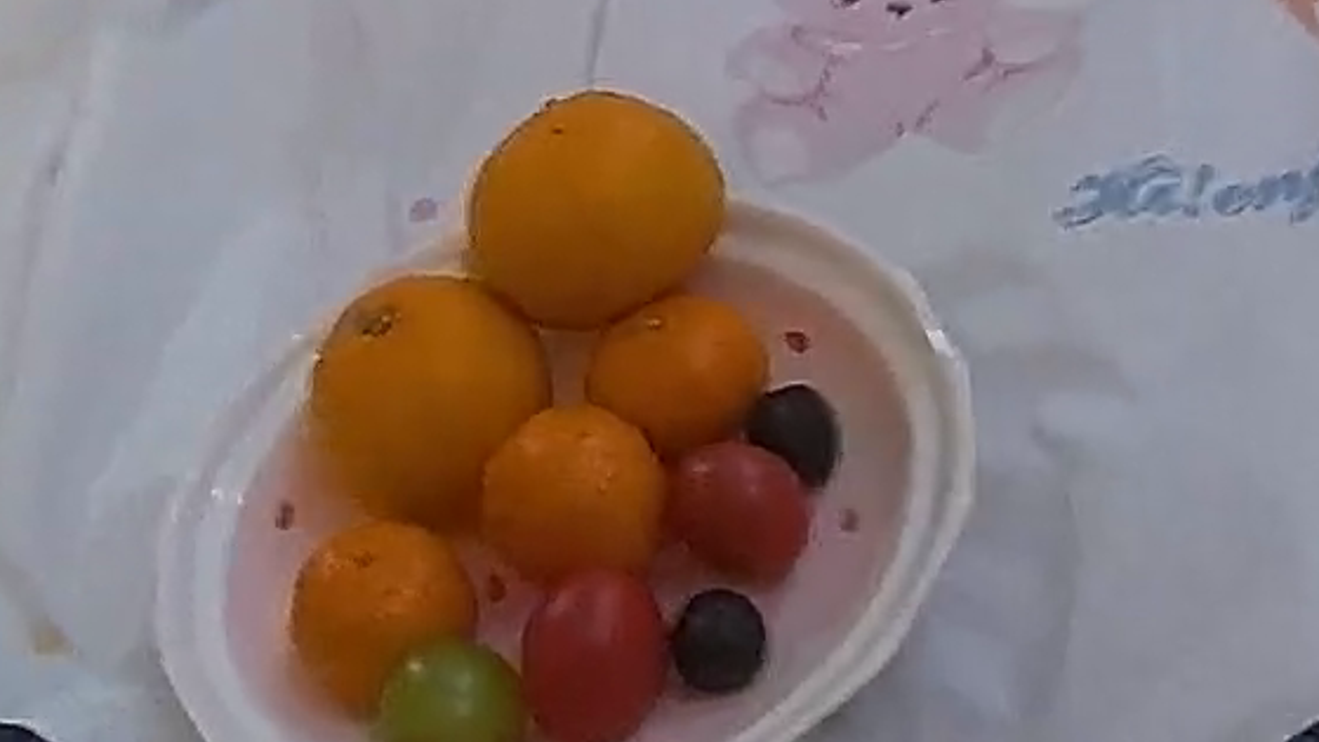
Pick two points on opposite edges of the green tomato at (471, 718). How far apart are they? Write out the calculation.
Actual size ≈ 3.2 cm
Edges: (375, 718), (524, 718)
Apparent size = 524 − 375 = 149 px
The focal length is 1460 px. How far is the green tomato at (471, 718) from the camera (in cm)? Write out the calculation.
Depth = focal length × actual size ÷ apparent size = 1460 × 3.2 ÷ 149 = 31.4 cm
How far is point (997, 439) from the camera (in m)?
0.326
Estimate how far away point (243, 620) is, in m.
0.338
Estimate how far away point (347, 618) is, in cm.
30.8
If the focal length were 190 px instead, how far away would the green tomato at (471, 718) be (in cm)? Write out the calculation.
Depth = focal length × actual size ÷ apparent size = 190 × 3.2 ÷ 149 = 4.1 cm
